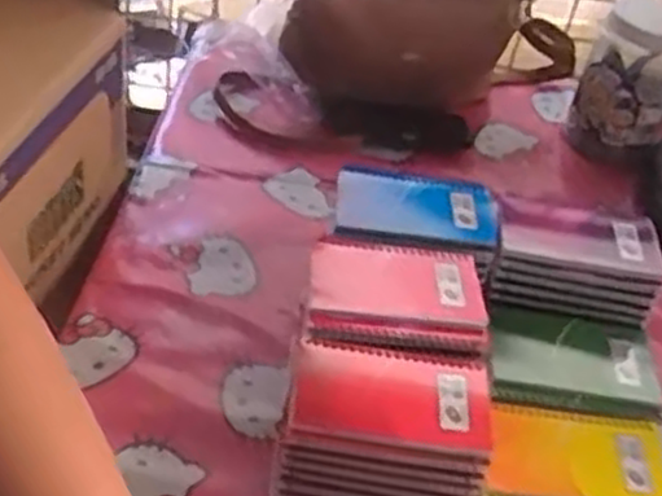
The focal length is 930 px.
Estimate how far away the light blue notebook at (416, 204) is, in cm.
78.6
